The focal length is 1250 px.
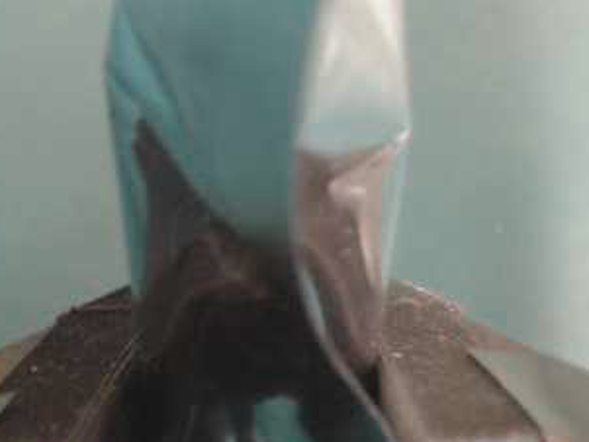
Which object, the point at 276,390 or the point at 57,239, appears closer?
the point at 276,390

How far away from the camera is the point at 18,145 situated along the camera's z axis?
0.569 ft

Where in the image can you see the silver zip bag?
(282, 132)

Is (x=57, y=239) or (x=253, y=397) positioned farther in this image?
(x=57, y=239)

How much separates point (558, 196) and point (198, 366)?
73 mm

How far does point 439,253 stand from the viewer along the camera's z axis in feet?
0.581

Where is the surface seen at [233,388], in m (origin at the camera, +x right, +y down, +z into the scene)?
(-0.006, 0.017, 0.129)

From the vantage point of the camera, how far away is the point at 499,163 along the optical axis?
7.21 inches

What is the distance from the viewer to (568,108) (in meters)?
0.189

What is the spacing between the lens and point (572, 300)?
17.3cm

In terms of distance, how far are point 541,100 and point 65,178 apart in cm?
7.2

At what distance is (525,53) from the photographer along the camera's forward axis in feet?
0.635

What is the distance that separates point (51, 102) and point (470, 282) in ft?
0.212

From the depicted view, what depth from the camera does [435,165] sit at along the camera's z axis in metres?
0.184

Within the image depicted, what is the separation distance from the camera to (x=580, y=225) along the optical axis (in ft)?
0.586

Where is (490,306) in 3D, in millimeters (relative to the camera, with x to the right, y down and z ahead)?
(27, 12, 174)

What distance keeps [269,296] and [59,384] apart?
0.025m
